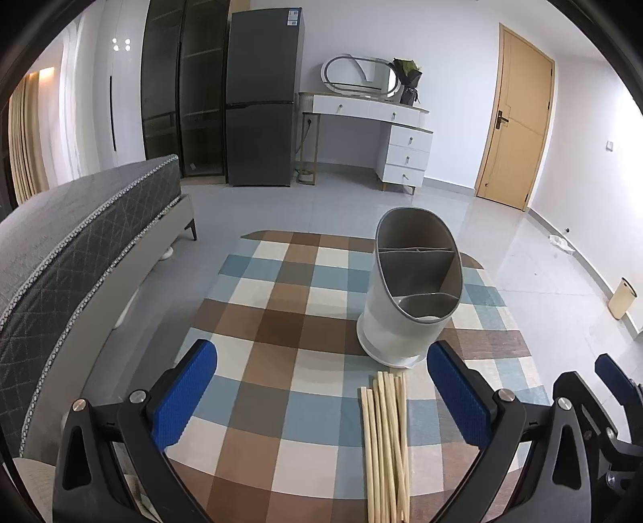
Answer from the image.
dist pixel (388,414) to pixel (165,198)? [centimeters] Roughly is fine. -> roughly 102 cm
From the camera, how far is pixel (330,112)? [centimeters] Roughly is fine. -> Its depth is about 141 cm.
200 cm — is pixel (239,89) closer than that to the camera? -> yes
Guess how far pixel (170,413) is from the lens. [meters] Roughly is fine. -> About 0.06 m.
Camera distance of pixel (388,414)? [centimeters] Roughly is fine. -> Close to 25 cm.
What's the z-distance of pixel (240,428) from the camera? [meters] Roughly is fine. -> Pixel (240,428) sits about 0.23 m away.
